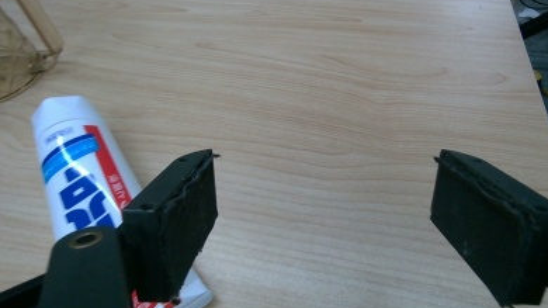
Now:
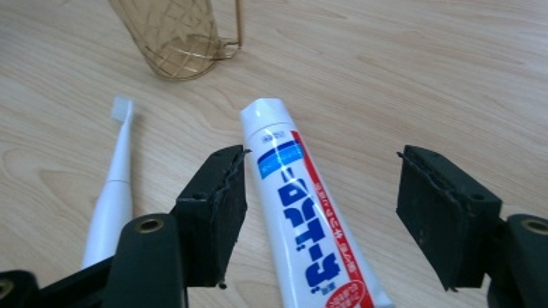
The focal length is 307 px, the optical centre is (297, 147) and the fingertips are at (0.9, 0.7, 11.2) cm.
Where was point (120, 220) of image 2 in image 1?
out of view
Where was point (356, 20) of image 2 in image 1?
[197, 10]
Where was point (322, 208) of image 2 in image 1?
[115, 201]
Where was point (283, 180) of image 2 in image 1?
[66, 180]
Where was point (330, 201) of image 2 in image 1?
[130, 192]
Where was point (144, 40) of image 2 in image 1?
out of view
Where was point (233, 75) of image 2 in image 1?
[56, 87]
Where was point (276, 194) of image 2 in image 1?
[57, 198]
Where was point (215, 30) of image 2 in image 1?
[26, 43]
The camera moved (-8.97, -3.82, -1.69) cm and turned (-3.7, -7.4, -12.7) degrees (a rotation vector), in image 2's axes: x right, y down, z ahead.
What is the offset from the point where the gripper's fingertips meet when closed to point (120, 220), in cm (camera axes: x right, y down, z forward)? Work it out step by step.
Same point in image 1: out of view, so can't triangulate
Depth by eye ≈ 19.3 cm
Right of the camera = (x - centre x) · depth / focal length = (120 - 297) · 19.3 / 307 = -11.1 cm
Down from the camera = (y - centre y) · depth / focal length = (220 - 147) · 19.3 / 307 = 4.6 cm
From the fingertips = (right, down, depth) - fingertips = (-11.1, 4.6, 19.3) - (0.9, 0.7, 11.2) = (-12.0, 3.9, 8.1) cm
Between the fingers? no
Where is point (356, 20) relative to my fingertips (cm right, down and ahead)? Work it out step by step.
Same point in image 1: (197, 10)
Lens distortion: small
With the camera's turn undone = (197, 10) rotated by (3.7, 7.4, 12.7) degrees = (271, -25)
Shift in x = 271 - 356 = -85 px
Pixels from centre = 271 - 297 = -26 px
Depth = (focal length · move right - pixels from centre · move ahead) / shift = (307 · (-8.97) - (-26) · (-1.69)) / (-85) = (-2753.79 - 43.94) / (-85) = -2797.73 / (-85) = 32.9 cm
Right of the camera = (x - centre x) · depth / focal length = (356 - 297) · 32.9 / 307 = 6.3 cm
Down from the camera = (y - centre y) · depth / focal length = (20 - 147) · 32.9 / 307 = -13.6 cm
From the fingertips = (right, down, depth) - fingertips = (6.3, -13.6, 32.9) - (0.9, 0.7, 11.2) = (5.4, -14.3, 21.7) cm
Between the fingers? no
